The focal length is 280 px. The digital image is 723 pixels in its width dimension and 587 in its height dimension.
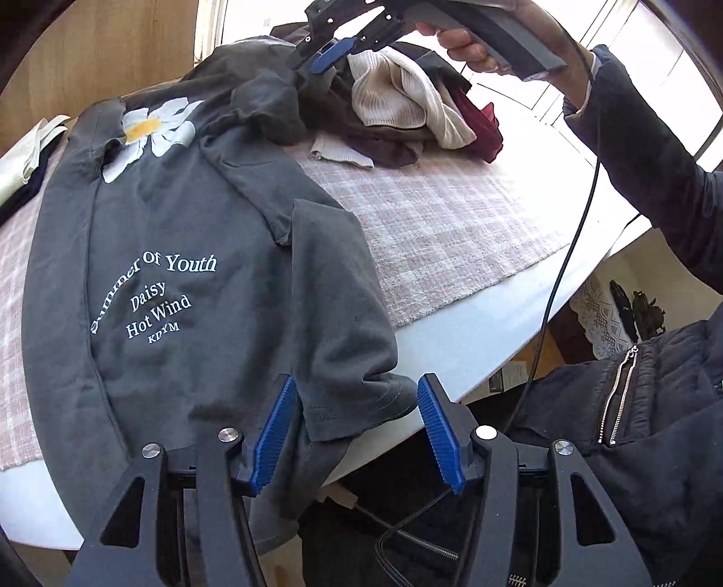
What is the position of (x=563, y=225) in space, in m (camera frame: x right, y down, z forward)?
(0.372, -0.143, 0.382)

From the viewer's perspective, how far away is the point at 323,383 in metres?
0.138

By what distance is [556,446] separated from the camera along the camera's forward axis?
62 mm

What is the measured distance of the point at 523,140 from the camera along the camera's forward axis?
1.763 feet

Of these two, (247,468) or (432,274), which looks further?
(432,274)

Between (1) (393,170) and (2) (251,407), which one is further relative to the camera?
(1) (393,170)

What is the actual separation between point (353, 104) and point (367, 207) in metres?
0.134

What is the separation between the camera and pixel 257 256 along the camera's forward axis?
179mm

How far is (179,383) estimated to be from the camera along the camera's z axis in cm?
13.8

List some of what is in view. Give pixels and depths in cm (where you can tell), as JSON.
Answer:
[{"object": "dark red garment", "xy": [483, 131], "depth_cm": 31.2}, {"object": "dark grey T-shirt", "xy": [180, 225], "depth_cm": 18.1}, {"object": "black cable", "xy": [569, 256]}]

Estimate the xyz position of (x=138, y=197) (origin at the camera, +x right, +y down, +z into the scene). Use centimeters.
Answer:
(-20.1, -9.8, 18.2)

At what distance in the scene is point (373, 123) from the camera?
0.839ft

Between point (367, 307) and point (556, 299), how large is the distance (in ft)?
0.896

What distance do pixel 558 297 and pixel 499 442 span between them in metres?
0.303

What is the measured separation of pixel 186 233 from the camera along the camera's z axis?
7.06 inches

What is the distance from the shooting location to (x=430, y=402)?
0.099 m

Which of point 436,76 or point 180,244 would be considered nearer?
point 180,244

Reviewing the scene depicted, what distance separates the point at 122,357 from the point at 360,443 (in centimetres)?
16.8
